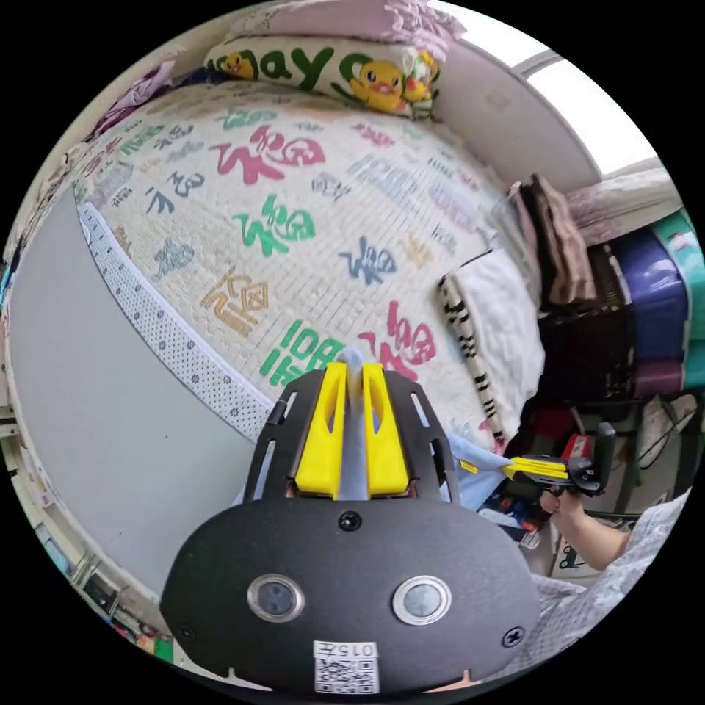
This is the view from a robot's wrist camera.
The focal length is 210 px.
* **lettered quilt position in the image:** <294, 227>
